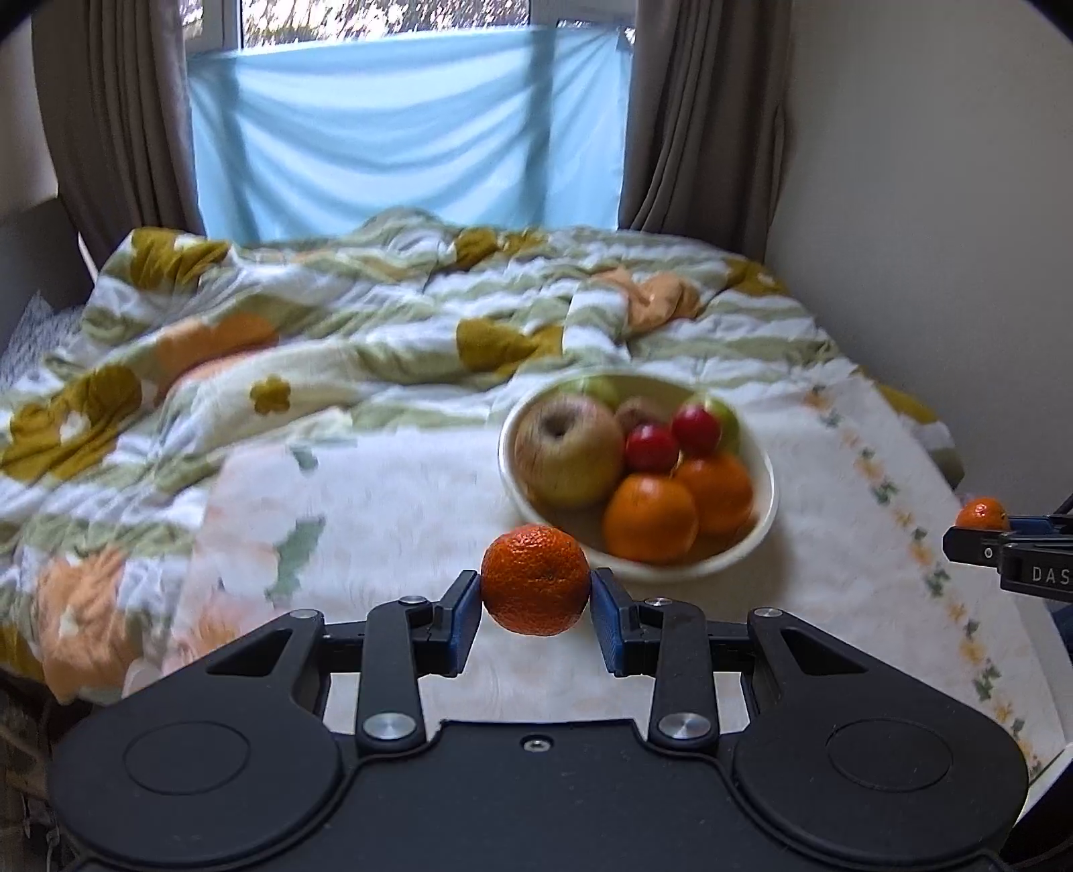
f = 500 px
camera to the white fruit bowl distance pls
1) 0.30 m 2) 0.21 m
1
The small mandarin width?
1) 0.03 m 2) 0.12 m 3) 0.06 m 4) 0.24 m
1
Quick check: how far is the white fruit bowl at (765,510) from the large apple at (571,457)?
1) 0.06 m 2) 0.03 m 3) 0.01 m 4) 0.13 m
4
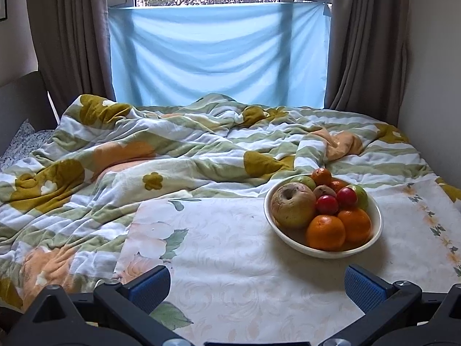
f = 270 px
camera to the white bowl distance pls
1) 0.19 m 2) 0.74 m 3) 0.38 m 4) 1.45 m
3
The large brownish apple width?
1) 0.15 m 2) 0.03 m 3) 0.07 m
3
Quick check: how far is the blue sheet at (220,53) from the large brownish apple at (292,205)?
1) 1.30 m 2) 0.61 m
1
